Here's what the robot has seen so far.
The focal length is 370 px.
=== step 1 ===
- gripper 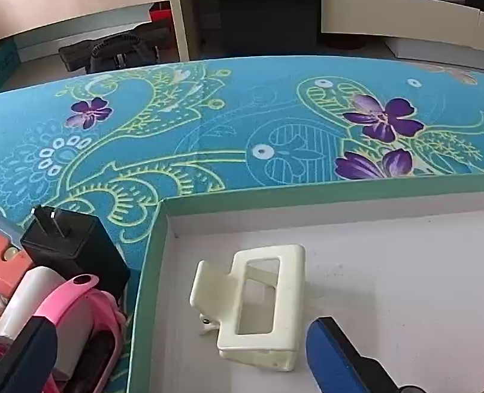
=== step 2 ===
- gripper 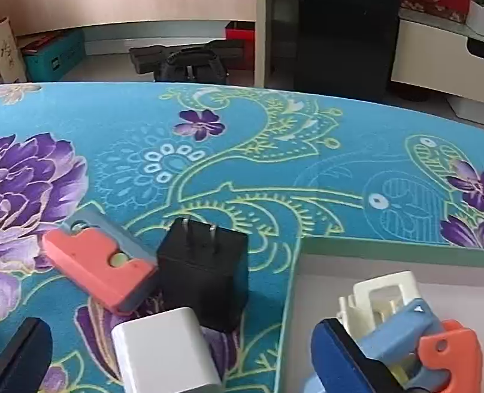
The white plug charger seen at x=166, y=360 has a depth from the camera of 145 millimeters.
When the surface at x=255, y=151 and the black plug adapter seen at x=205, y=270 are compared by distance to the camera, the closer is the black plug adapter seen at x=205, y=270.
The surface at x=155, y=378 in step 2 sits 138 millimeters from the camera.
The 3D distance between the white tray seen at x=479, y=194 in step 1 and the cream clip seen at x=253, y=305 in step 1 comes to 166 millimeters.
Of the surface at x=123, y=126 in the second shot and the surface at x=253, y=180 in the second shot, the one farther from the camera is the surface at x=123, y=126 in the second shot.
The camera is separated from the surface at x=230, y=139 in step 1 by 263 millimeters.
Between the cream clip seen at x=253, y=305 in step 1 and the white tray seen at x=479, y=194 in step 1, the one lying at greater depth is the white tray.
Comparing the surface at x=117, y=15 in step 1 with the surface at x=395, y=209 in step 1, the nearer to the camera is the surface at x=395, y=209 in step 1.
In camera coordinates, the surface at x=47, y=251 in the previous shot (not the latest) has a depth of 153 millimeters.
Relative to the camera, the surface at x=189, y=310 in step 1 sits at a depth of 176 millimeters.
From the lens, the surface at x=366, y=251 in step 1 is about 195 millimeters away.
